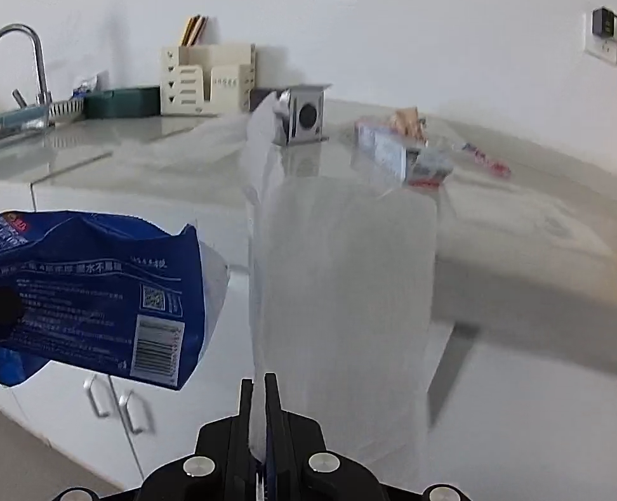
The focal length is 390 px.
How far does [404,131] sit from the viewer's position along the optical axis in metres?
0.51

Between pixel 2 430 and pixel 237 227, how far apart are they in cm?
116.6

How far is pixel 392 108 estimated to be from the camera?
30.77 inches

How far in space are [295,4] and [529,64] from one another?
505 millimetres

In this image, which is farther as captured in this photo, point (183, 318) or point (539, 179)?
point (539, 179)

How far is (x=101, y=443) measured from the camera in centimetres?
60.7

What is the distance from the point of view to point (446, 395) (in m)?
0.33

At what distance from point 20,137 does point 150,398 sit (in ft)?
2.10

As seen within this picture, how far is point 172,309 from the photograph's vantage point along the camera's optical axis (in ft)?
0.56

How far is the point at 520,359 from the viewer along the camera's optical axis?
0.29m

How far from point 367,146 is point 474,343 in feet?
1.03

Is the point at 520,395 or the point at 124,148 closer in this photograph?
the point at 520,395

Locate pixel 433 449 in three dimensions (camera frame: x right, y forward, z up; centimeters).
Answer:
(14.0, 36.2, -20.3)

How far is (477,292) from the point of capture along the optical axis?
264 mm

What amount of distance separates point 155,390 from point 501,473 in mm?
443

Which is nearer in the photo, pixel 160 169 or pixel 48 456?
pixel 160 169

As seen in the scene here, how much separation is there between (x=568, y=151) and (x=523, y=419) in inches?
25.23

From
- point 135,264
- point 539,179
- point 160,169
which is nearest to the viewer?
point 135,264

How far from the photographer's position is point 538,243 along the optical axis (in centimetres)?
31.7

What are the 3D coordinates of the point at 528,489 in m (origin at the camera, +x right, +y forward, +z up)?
(0.277, 0.349, -0.268)

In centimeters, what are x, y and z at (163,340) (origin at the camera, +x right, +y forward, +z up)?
(-6.8, 17.2, -4.2)

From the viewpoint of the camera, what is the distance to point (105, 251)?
15.0 centimetres

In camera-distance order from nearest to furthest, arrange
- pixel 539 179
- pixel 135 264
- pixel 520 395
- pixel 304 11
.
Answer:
pixel 135 264 < pixel 520 395 < pixel 539 179 < pixel 304 11
